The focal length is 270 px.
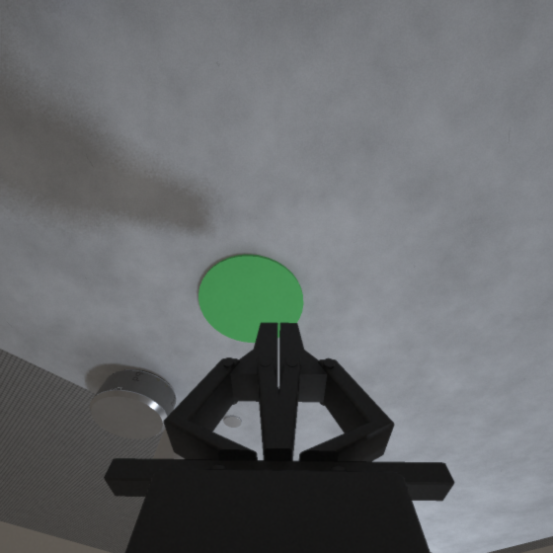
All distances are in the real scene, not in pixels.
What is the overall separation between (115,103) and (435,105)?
0.211 meters

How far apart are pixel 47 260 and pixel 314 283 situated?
239mm

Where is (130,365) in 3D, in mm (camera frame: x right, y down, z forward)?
(-165, 101, 302)

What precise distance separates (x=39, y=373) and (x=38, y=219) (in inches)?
78.79

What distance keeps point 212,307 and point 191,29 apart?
201 millimetres

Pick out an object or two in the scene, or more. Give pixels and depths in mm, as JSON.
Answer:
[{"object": "can", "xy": [132, 404], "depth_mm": 280}, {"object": "coin", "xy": [232, 421], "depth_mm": 345}, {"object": "coaster", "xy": [249, 295], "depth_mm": 246}]

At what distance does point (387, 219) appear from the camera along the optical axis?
0.212 meters

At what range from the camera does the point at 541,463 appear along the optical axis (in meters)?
0.380

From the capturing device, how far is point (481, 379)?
298 mm

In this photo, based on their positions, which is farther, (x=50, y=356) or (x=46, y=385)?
(x=46, y=385)

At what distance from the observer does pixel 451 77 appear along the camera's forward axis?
166 millimetres

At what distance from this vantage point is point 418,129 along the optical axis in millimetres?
181

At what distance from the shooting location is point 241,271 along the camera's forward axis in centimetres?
23.3

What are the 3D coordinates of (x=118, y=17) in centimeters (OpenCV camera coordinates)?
(-9.2, -15.2, 15.6)

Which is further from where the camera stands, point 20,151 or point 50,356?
point 50,356

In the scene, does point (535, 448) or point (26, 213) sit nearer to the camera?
point (26, 213)

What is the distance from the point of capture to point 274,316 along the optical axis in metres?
0.257

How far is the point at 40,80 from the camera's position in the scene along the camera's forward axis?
17.2 centimetres
